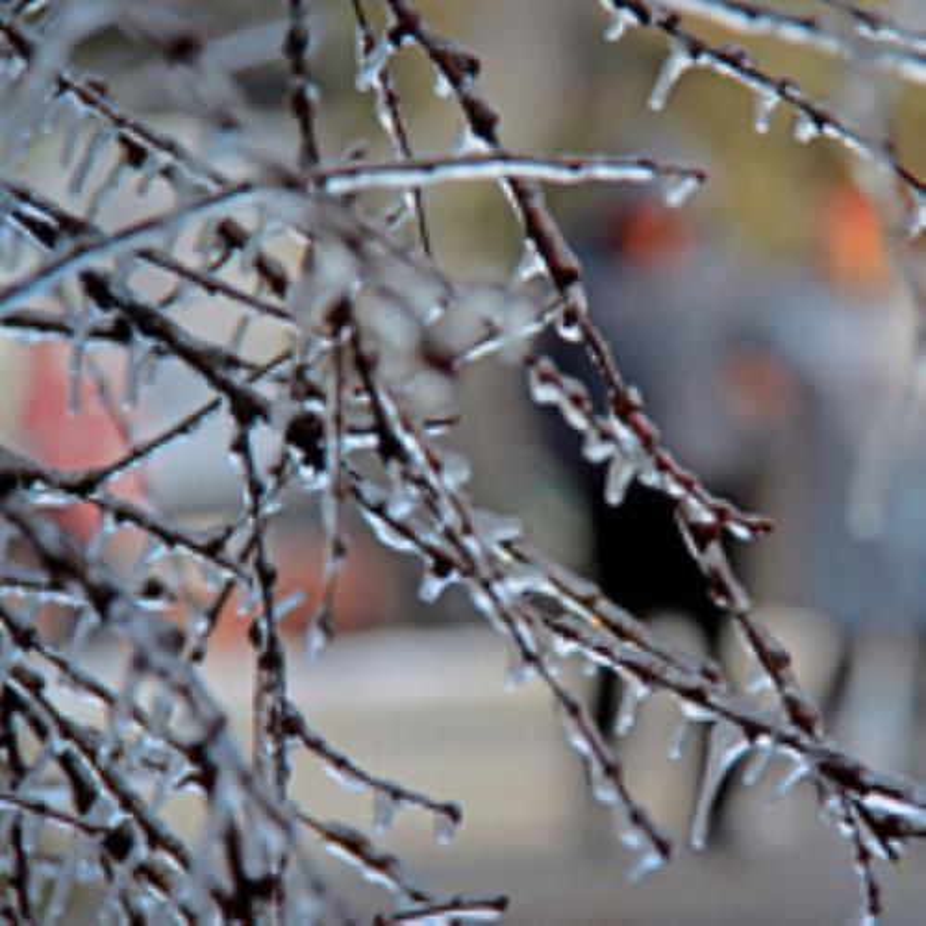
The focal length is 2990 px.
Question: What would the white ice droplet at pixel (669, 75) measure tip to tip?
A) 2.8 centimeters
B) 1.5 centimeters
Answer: B

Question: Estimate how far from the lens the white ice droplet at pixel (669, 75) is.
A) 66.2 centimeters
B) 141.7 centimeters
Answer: A

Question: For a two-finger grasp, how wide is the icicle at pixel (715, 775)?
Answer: 0.5 centimeters

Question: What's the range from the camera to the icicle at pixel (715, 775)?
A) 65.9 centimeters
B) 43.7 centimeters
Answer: A

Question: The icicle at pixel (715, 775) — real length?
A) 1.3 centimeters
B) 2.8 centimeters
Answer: B

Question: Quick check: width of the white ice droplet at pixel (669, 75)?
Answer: 0.4 centimeters

